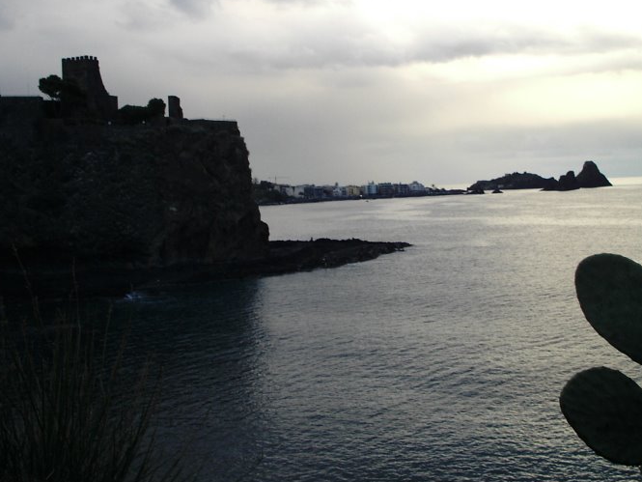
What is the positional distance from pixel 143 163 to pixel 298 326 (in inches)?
715

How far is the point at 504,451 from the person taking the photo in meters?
13.4

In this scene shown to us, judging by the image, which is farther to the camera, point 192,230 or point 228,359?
point 192,230

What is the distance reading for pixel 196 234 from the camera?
42613mm

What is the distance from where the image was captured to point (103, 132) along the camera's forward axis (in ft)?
132

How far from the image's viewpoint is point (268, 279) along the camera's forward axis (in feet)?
132

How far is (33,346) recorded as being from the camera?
775 inches

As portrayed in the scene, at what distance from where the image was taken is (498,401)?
1640 cm

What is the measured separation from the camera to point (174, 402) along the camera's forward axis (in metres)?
16.9

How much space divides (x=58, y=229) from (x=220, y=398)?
946 inches

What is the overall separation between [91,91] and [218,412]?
3084 cm

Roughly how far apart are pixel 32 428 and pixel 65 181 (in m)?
36.5

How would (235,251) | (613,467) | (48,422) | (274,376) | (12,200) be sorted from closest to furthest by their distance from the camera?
1. (48,422)
2. (613,467)
3. (274,376)
4. (12,200)
5. (235,251)

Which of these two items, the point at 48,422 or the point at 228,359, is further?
the point at 228,359

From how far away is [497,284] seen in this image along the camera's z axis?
3426 centimetres

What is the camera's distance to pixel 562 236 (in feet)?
193

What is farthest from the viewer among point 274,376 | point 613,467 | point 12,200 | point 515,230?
point 515,230

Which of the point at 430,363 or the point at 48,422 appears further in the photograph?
the point at 430,363

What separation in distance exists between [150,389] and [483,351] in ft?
29.9

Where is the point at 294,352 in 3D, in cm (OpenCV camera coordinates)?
(-77, 328, 2258)

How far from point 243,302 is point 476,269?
1438 centimetres

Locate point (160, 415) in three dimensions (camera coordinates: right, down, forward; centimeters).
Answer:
(-327, 356, 1573)

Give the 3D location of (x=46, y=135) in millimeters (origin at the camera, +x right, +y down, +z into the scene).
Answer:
(-14057, -5420, 38765)
